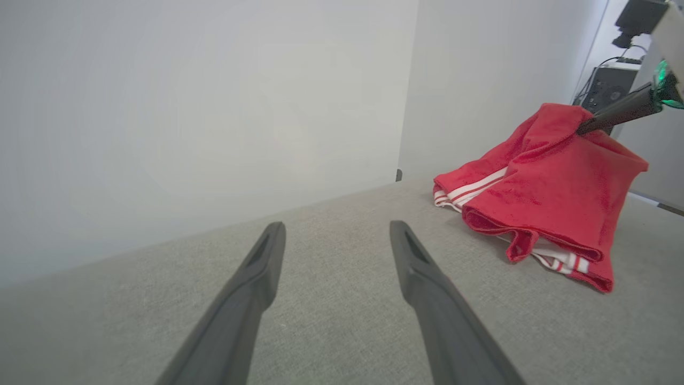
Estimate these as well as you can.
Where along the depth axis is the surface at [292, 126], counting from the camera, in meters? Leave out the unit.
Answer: 0.554
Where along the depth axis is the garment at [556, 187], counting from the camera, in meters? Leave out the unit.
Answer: 0.288
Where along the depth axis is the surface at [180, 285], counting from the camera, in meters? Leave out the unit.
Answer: 0.235
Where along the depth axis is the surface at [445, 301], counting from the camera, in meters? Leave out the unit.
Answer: 0.067
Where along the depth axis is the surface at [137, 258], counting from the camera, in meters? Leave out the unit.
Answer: 0.275
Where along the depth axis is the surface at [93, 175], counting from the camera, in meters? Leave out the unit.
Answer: 0.423
